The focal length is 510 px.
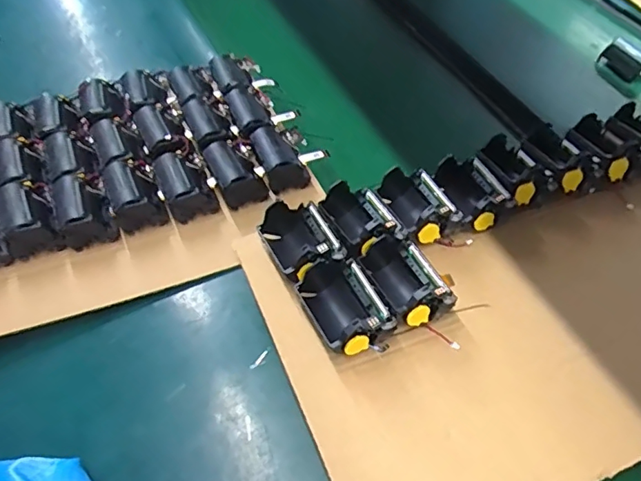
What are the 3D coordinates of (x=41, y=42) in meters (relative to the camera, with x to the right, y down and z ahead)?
(-0.371, -0.261, 0.713)

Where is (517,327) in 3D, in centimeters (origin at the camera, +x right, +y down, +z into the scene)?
(16.2, 7.2, 41.1)

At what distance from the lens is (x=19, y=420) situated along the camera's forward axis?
43.9 cm

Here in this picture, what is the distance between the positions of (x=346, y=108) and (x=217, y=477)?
1.516 ft

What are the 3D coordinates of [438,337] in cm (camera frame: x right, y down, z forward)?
(9.4, 7.7, 39.6)

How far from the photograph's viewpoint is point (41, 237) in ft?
1.581

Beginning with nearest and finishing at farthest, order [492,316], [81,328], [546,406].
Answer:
1. [546,406]
2. [492,316]
3. [81,328]

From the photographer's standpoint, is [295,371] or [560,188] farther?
[560,188]

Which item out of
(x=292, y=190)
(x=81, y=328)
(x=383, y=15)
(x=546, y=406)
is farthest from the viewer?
(x=383, y=15)

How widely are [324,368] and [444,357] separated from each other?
9.4 centimetres

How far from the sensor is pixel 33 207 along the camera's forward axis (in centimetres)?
48.5

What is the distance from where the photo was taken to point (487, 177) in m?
0.483

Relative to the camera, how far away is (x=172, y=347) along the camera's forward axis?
46.1 centimetres

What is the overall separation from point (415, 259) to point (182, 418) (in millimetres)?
235

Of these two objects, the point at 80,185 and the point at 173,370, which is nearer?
the point at 173,370

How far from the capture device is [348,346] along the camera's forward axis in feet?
1.206

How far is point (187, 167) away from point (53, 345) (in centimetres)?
21.0

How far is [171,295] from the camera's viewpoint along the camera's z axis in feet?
1.583

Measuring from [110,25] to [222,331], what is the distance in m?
0.534

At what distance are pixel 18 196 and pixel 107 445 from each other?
24.2 centimetres

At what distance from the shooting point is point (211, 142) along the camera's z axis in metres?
0.544

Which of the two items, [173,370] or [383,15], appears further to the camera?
[383,15]

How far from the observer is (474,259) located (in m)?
0.453
